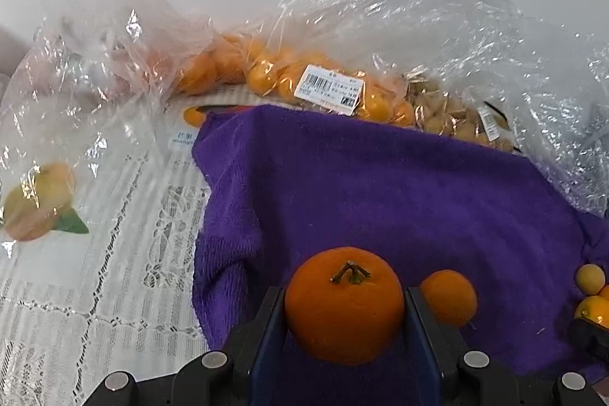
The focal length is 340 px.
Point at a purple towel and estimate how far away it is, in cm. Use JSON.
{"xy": [377, 203], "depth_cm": 23.1}
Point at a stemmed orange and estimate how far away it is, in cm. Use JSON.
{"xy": [344, 323], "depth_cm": 9.9}
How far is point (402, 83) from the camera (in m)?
0.325
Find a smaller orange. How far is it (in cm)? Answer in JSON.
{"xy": [448, 299], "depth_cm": 15.9}
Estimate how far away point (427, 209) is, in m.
0.243
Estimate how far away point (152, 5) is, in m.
0.200
